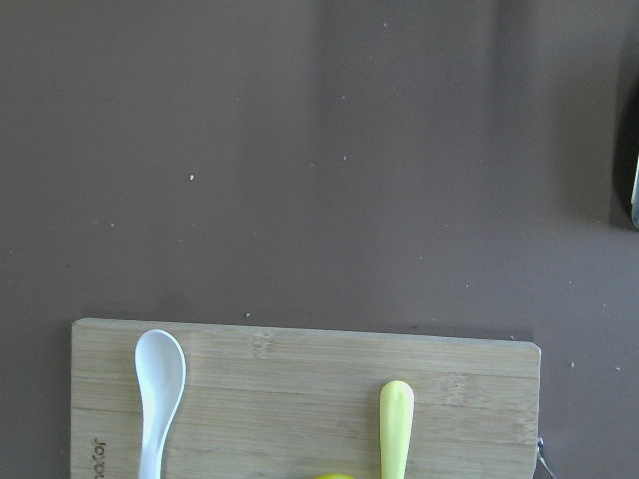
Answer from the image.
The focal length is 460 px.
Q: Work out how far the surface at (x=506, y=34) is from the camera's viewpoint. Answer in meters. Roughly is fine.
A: 0.31 meters
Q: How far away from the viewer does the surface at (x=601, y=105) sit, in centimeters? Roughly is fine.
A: 31 centimeters
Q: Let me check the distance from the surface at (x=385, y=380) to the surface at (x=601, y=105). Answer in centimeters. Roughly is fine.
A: 23 centimeters
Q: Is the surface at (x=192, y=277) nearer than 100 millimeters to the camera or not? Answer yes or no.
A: no
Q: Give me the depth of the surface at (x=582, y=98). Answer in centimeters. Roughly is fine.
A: 31 centimeters
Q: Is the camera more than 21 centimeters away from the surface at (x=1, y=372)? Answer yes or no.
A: yes
